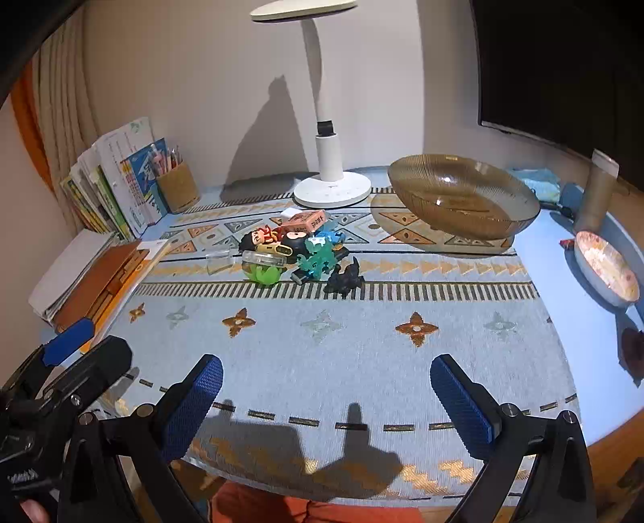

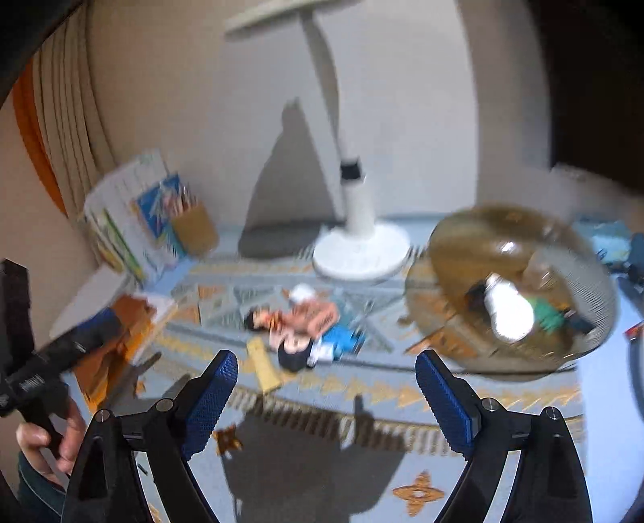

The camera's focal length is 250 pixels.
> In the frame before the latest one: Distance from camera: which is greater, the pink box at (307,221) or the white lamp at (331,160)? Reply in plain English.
The white lamp is the farther one.
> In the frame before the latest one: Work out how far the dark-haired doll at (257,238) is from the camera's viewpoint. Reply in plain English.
I'd estimate 35.8 centimeters.
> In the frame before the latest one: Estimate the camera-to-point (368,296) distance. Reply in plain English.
I'd estimate 28.5 centimeters.
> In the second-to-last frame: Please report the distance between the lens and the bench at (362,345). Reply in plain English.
Around 24.1 centimeters.
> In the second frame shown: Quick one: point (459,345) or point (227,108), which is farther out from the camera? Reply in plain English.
Probably point (227,108).
